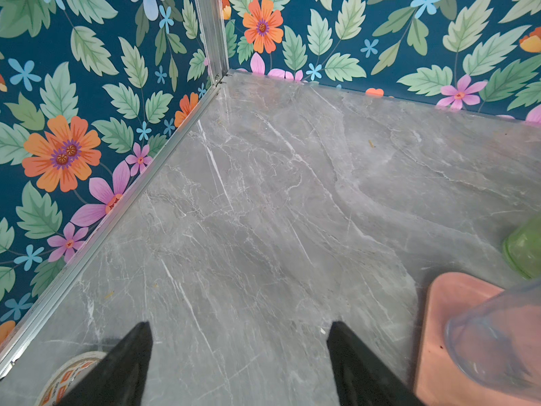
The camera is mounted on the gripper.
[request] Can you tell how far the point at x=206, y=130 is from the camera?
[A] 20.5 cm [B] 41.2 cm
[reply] [B] 41.2 cm
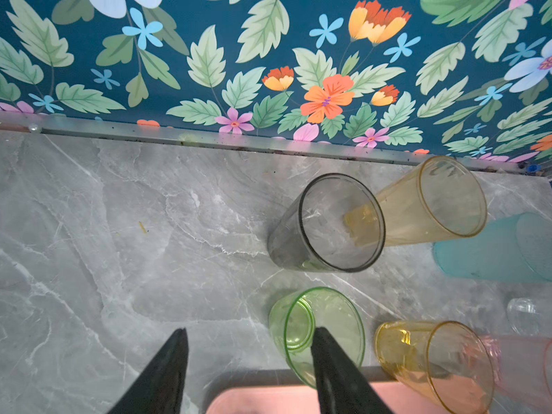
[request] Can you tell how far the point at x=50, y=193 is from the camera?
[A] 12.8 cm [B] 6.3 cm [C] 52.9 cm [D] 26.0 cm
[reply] [D] 26.0 cm
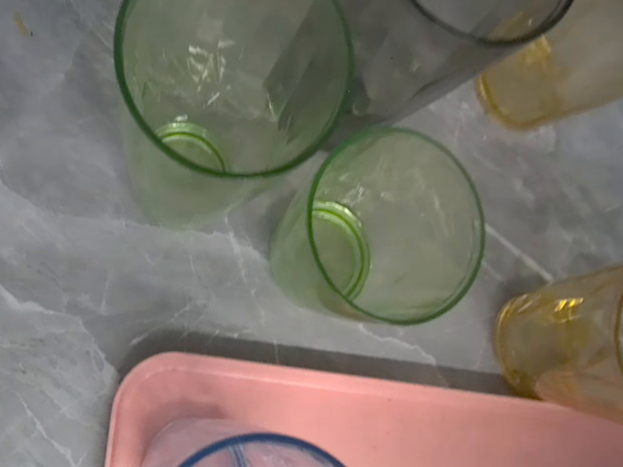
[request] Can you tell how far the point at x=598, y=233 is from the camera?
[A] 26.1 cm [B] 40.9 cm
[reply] [B] 40.9 cm
